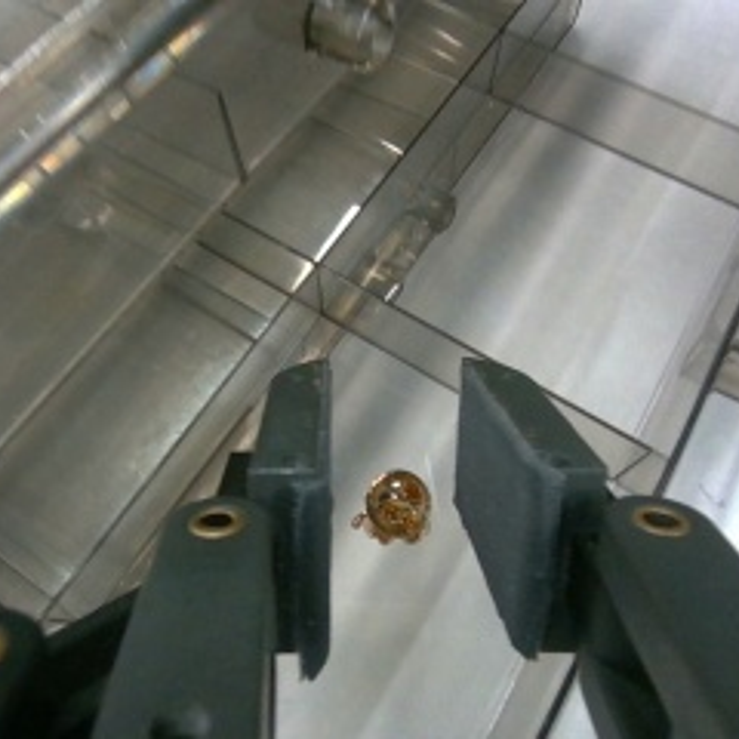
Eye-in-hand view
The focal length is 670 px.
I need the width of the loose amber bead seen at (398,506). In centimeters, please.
Roughly 1.1 cm.
